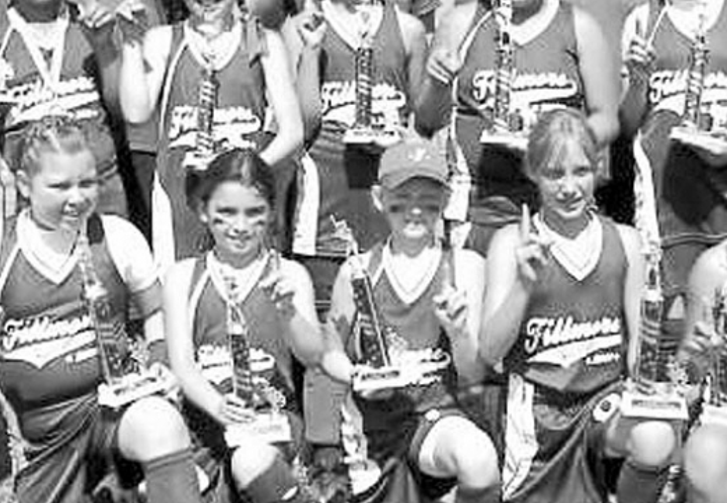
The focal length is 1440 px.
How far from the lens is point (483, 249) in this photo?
18.6 ft

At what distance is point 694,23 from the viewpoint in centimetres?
556

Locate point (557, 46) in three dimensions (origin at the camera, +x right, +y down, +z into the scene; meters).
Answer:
(0.74, -0.78, 5.50)

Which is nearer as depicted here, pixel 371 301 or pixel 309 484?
pixel 371 301

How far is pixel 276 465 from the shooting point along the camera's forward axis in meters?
4.90

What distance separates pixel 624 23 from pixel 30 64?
7.82 ft

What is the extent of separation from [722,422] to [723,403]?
7 centimetres

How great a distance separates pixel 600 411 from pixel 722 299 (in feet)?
2.04

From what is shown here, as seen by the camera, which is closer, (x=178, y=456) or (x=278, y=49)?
(x=178, y=456)

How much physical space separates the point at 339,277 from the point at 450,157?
80 centimetres

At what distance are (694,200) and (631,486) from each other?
4.31 feet

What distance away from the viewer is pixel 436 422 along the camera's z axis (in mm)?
5135

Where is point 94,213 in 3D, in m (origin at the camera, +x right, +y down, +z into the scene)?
(-0.99, -0.14, 5.30)

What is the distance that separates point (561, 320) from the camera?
5.11 meters

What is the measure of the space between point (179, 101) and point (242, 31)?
14.9 inches

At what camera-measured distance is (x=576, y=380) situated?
515cm

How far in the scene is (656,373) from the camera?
4719 millimetres

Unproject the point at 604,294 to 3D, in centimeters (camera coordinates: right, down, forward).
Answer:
(85, 15, 510)

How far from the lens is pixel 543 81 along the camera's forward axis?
550 centimetres

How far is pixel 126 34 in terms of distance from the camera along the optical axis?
5774 millimetres

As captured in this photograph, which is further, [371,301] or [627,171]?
[627,171]
